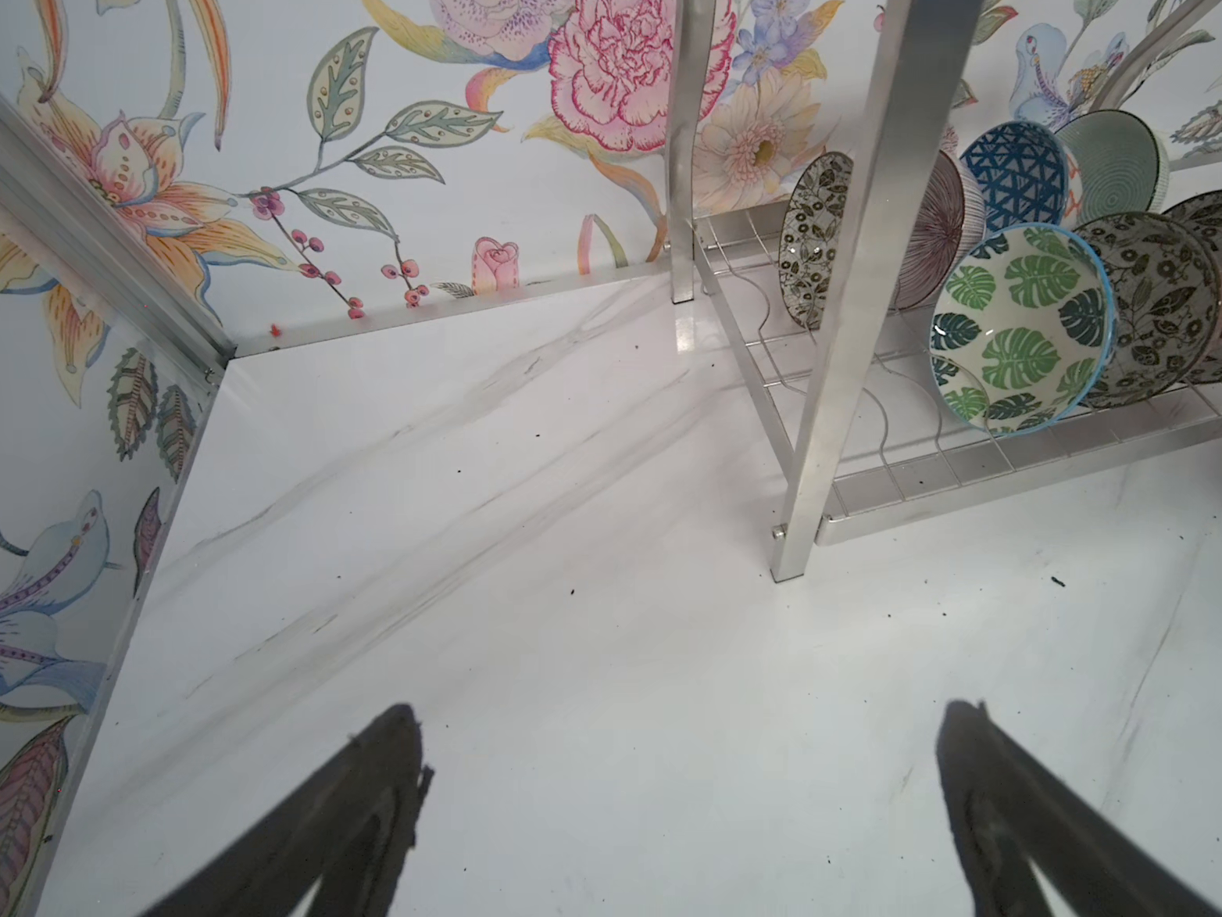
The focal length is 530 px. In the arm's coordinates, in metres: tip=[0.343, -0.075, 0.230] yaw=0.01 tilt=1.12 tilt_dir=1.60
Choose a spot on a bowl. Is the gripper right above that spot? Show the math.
Bowl: pixel (1024, 309)
Going straight down, the gripper lands at: (696, 824)
Error right in the picture ≈ 0.239 m
Error up in the picture ≈ 0.269 m
Picture right, in the arm's axes = (cos(yaw), sin(yaw)) = (cos(0.01), sin(0.01)) = (1.000, 0.010)
Picture up, in the arm's axes = (-sin(yaw), cos(yaw)) = (-0.010, 1.000)
Move = error right × picture right + error up × picture up = 0.239 × (1.000, 0.010) + 0.269 × (-0.010, 1.000) = (0.236, 0.271) m
New position = tip + move = (0.343, -0.075) + (0.236, 0.271) = (0.579, 0.196) m
Length of the move = √(0.236² + 0.271²) = 0.359 m
Lined up (within 0.02 m)? 0.359 ≥ 0.02, so no
